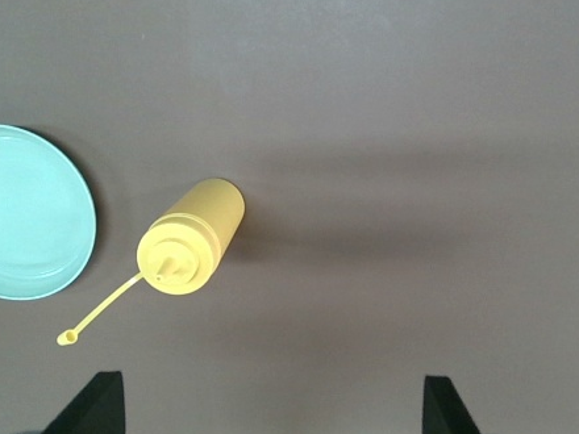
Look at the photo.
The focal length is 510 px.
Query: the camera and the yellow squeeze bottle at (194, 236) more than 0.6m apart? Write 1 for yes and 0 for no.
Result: 0
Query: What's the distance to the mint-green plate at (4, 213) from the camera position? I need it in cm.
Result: approximately 58.2cm
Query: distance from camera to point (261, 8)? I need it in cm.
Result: approximately 50.0cm
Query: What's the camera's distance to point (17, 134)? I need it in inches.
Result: approximately 21.4in
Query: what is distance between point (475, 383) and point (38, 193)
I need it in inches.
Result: approximately 21.5in
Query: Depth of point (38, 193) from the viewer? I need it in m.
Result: approximately 0.572m
